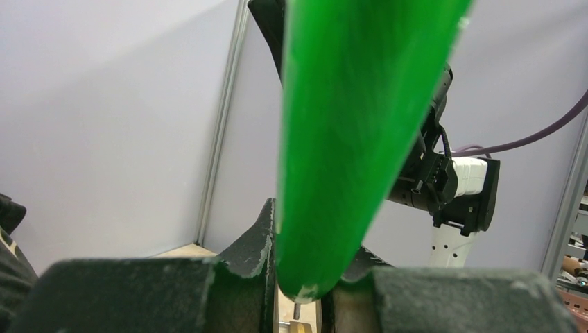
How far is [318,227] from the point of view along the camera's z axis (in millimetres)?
69

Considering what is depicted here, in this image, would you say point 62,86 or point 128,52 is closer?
point 62,86

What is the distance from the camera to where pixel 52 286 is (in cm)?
3.2

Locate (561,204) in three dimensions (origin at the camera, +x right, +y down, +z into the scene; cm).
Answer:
(64.6, 9.3, 72.6)

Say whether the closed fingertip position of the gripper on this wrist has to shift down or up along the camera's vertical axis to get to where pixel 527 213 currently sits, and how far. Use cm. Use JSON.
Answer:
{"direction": "down", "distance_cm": 10.1}

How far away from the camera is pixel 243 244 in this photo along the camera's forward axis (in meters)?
0.088

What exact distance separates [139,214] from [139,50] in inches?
17.59

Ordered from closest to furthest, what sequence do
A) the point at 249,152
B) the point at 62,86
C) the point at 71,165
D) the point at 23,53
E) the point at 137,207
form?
the point at 23,53 → the point at 62,86 → the point at 71,165 → the point at 137,207 → the point at 249,152

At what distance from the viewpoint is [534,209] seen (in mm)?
755

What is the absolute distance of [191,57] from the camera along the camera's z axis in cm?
91.9

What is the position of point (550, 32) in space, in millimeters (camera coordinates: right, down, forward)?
(628, -333, 739)

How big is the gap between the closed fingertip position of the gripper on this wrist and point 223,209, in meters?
0.995

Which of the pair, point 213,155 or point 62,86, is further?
point 213,155

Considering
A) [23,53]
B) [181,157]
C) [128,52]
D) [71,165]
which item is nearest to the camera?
[23,53]

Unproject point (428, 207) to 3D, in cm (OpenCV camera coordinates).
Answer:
(13.5, 4.2, 31.2)

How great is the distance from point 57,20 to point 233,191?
26.26 inches

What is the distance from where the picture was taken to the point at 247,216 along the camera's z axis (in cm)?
105.8

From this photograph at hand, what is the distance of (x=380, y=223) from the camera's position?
87.9 centimetres

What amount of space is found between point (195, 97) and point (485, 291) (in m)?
1.026

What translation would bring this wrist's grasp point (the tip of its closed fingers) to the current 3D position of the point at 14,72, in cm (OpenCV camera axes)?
(-52.2, -19.2, 39.6)

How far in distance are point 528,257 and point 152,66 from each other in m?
1.105

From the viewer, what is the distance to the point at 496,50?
0.779 metres

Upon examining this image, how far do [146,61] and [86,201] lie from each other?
1.254 ft

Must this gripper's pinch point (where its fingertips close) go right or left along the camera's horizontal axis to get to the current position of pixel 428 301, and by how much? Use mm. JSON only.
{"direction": "right", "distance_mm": 16}

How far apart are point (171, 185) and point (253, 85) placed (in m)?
0.432

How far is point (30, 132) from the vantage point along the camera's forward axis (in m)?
0.585
